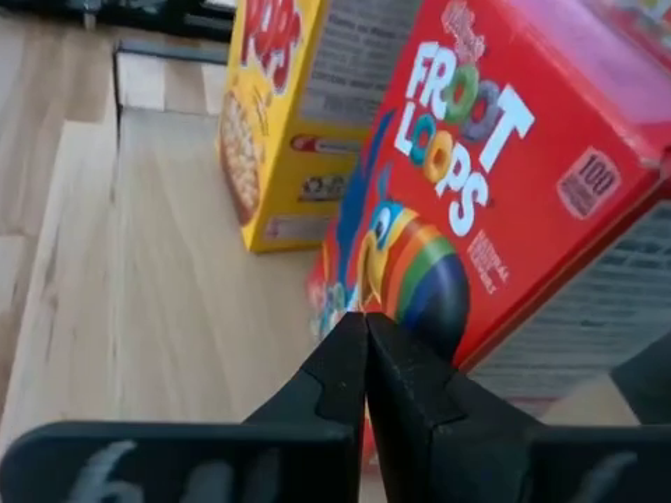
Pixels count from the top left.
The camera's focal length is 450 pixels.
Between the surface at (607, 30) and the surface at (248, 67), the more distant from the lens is the surface at (248, 67).
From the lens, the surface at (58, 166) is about fifteen inches away.
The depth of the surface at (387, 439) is three inches.
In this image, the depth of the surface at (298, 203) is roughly seven inches.
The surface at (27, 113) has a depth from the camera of sixteen inches.
